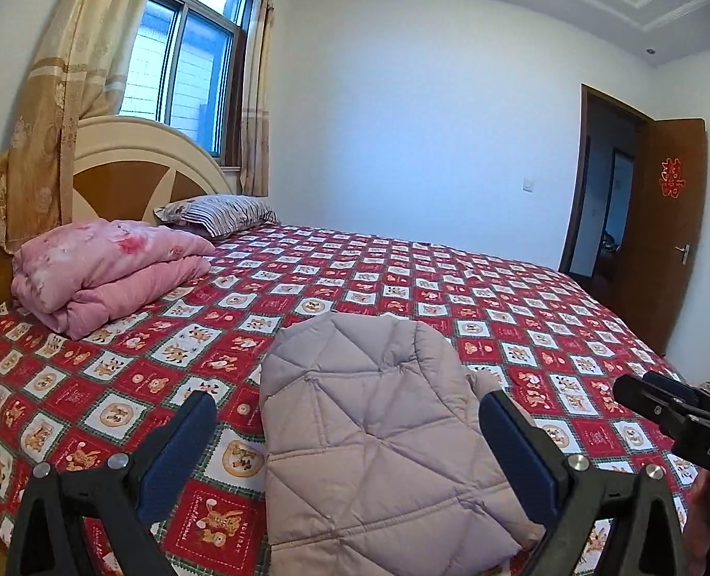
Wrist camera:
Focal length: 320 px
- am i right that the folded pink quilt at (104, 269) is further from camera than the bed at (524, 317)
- No.
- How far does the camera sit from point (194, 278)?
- 78.1 cm.
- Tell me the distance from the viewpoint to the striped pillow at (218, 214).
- 116.3 cm.
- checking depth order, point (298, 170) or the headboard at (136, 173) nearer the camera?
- The headboard at (136, 173).
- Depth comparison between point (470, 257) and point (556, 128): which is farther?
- Point (556, 128).
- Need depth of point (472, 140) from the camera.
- 202.1 cm.
